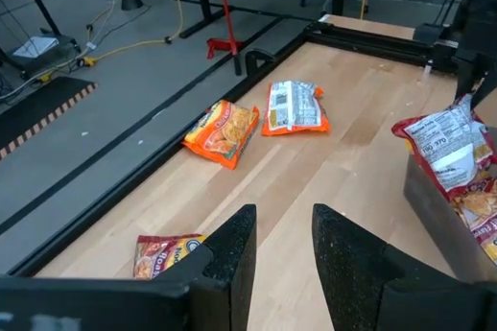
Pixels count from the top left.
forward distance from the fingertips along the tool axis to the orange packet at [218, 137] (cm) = 43
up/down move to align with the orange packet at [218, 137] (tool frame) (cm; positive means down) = 9
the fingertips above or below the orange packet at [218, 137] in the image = below
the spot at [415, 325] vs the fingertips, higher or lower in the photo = lower
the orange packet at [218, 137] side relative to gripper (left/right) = left
